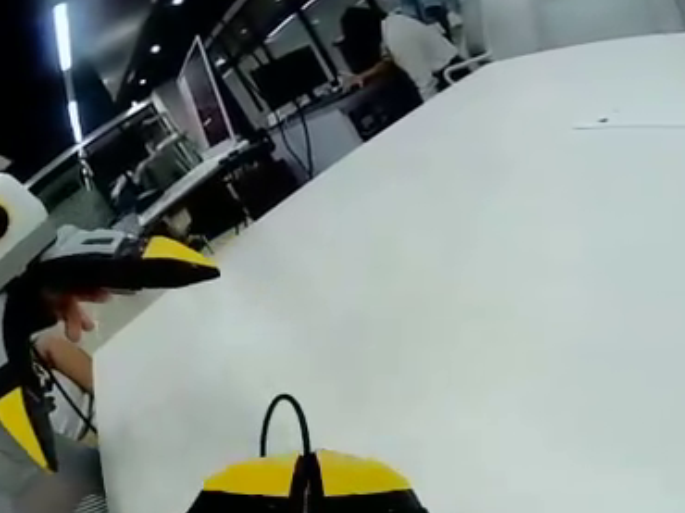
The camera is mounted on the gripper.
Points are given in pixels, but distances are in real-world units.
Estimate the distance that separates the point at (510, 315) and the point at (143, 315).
Around 506 mm
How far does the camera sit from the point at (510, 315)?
Around 216 mm
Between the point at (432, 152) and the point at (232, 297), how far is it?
Around 332 mm
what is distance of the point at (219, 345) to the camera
Around 346 mm
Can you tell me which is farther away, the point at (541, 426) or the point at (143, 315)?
The point at (143, 315)
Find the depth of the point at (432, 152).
Around 531 mm
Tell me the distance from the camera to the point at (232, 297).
Around 427 mm
